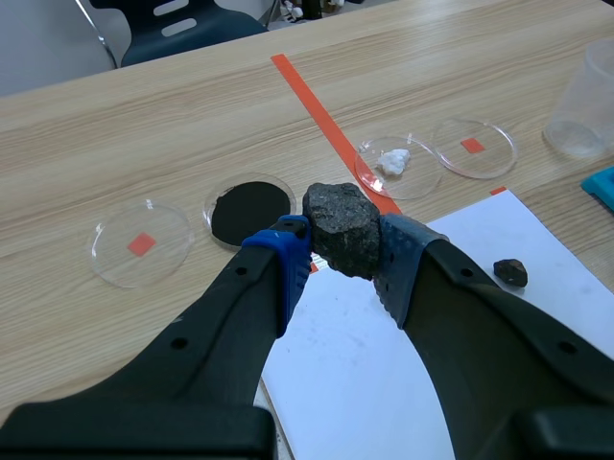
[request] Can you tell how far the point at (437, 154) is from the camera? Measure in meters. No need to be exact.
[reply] 0.41 m
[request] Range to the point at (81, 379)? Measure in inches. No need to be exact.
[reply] 11 in
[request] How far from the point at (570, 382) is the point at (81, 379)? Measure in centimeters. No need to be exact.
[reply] 31 cm
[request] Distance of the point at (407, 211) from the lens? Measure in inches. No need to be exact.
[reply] 14 in
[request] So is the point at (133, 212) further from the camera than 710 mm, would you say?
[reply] no
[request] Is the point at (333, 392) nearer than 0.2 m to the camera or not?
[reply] no
